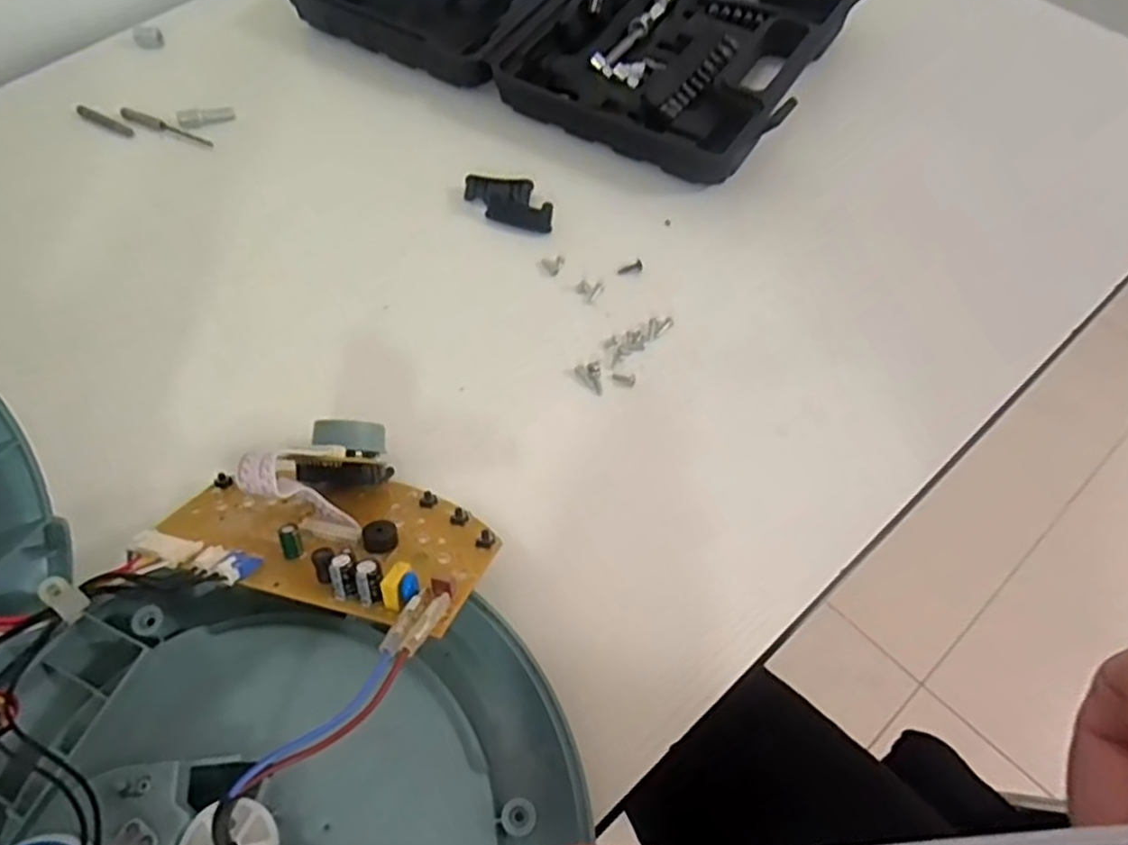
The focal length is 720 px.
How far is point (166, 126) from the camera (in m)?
0.47
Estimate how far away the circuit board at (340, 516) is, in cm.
29.7
